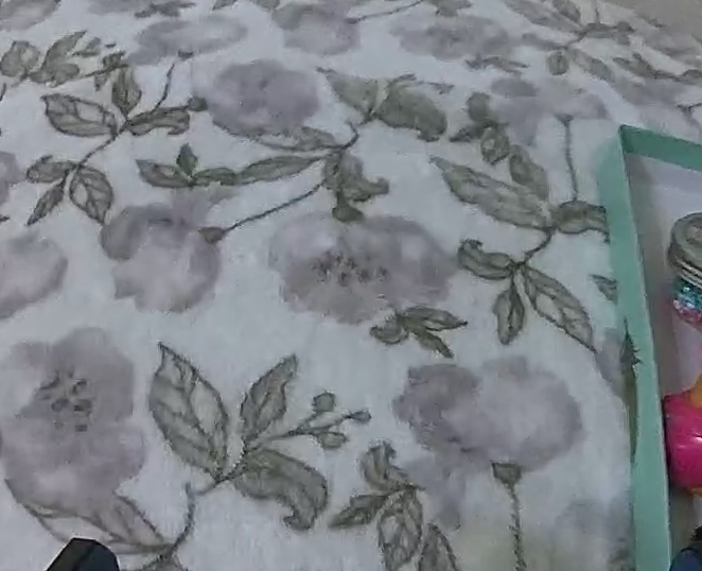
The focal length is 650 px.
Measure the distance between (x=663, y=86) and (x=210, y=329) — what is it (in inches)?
12.45

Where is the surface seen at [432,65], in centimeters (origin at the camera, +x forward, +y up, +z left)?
(35.7, 12.7, -4.5)

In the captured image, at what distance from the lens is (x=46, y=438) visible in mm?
214

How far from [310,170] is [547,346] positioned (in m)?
0.133

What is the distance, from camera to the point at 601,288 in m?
0.269

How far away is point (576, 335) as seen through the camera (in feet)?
0.826

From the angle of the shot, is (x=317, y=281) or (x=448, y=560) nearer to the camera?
(x=448, y=560)

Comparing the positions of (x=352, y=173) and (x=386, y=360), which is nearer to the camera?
(x=386, y=360)

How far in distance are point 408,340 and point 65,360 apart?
133mm

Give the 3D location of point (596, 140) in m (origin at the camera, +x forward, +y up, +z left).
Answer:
(0.326, 0.080, -0.129)

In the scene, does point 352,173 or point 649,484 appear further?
point 352,173

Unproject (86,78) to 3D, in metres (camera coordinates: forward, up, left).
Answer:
(0.335, 0.120, 0.149)

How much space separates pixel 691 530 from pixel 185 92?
1.026 ft

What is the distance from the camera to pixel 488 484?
21.3 cm

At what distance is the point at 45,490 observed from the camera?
0.202m

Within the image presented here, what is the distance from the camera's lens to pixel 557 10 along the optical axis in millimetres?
416

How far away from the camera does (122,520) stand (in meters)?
0.198

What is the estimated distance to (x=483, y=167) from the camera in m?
0.309

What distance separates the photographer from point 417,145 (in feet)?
1.030

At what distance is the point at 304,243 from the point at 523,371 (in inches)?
4.07

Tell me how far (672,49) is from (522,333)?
0.953 feet

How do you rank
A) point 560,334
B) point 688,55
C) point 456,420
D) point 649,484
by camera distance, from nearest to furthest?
1. point 649,484
2. point 456,420
3. point 560,334
4. point 688,55

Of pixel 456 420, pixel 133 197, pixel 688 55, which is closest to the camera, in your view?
pixel 456 420
